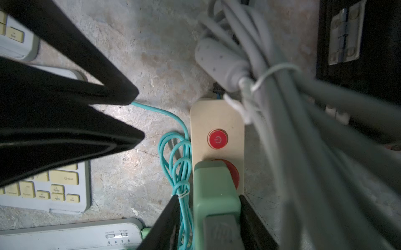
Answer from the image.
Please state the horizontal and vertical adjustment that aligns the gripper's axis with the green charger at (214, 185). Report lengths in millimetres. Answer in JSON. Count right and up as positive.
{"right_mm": 6, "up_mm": 18}
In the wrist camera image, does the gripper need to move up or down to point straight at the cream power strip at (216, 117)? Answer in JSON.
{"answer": "up"}
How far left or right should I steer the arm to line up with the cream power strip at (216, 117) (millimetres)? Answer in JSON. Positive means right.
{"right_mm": 10}
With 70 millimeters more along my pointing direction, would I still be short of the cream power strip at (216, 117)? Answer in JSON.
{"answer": false}
